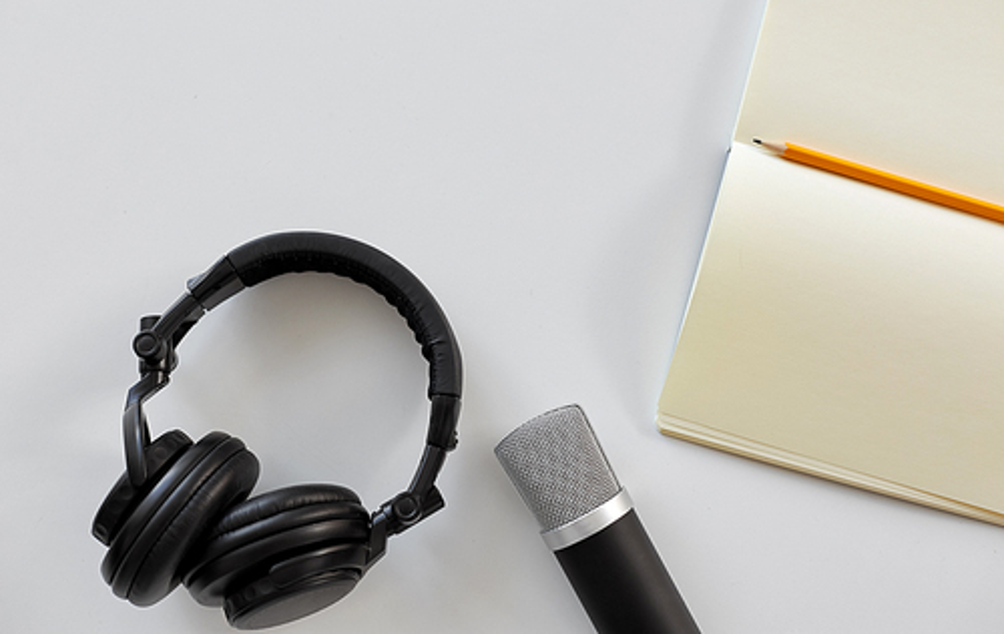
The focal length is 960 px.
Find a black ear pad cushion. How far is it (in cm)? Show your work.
Position in the image: (278, 538)
Edge pixels: (185, 574), (362, 506)
Span in pixels = sqrt((362 - 185)^2 + (574 - 506)^2) = 190 px
Actual span: about 8.7 cm
Depth = focal length * actual span / span in pixels = 960 * 8.7 / 190 = 44.0 cm
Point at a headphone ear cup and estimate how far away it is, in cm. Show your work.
Position in the image: (177, 516)
Edge pixels: (115, 592), (239, 442)
Span in pixels = sqrt((239 - 115)^2 + (592 - 442)^2) = 195 px
Actual span: about 8.9 cm
Depth = focal length * actual span / span in pixels = 960 * 8.9 / 195 = 43.8 cm
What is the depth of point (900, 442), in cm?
51.0
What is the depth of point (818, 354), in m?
0.510
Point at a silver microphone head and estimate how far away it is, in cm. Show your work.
Position in the image: (563, 476)
Edge pixels: (531, 420), (595, 530)
Span in pixels = sqrt((595 - 531)^2 + (530 - 420)^2) = 127 px
Actual span: about 6.2 cm
Depth = focal length * actual span / span in pixels = 960 * 6.2 / 127 = 46.9 cm
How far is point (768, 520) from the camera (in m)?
0.511
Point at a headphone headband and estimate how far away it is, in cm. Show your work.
Position in the image: (316, 261)
Edge pixels: (147, 318), (460, 378)
Span in pixels = sqrt((460 - 147)^2 + (378 - 318)^2) = 319 px
Actual span: about 15.5 cm
Depth = focal length * actual span / span in pixels = 960 * 15.5 / 319 = 46.6 cm
